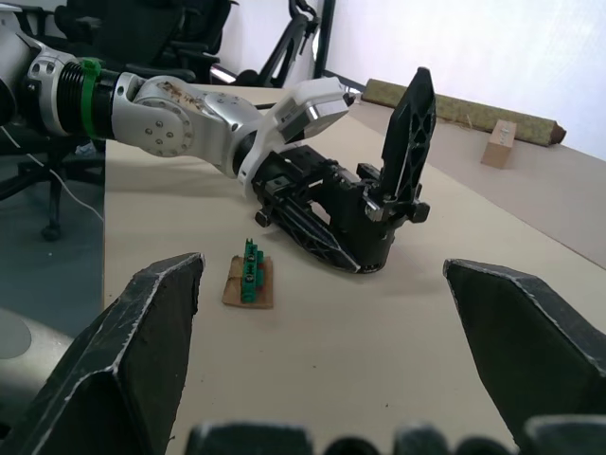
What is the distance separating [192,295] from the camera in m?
0.095

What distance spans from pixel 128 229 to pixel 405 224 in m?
0.231

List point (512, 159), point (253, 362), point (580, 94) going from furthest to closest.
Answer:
point (580, 94) → point (512, 159) → point (253, 362)

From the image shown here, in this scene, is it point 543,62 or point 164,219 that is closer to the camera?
point 164,219

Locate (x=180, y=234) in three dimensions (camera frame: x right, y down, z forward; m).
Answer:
(-0.094, 0.007, 0.273)

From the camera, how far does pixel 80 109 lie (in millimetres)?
302

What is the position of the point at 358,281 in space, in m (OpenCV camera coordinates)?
(0.034, 0.039, 0.257)

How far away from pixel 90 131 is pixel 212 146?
106 millimetres

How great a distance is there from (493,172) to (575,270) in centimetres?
22.8

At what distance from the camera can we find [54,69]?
0.291 m

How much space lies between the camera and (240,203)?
328 millimetres

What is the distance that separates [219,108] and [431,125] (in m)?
0.178

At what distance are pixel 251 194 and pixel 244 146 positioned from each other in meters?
0.041

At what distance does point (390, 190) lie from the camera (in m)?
0.234

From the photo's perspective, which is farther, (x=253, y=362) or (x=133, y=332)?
(x=253, y=362)

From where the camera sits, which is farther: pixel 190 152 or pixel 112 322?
pixel 190 152

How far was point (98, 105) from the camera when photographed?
302 mm

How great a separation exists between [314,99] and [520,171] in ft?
1.362

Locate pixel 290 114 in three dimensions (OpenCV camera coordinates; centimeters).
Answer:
(-1.2, -7.5, 25.4)

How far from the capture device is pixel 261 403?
16.7 cm

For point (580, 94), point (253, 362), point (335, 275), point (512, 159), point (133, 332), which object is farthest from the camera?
point (580, 94)

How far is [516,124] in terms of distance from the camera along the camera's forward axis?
25.97 inches

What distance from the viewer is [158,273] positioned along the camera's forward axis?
77mm
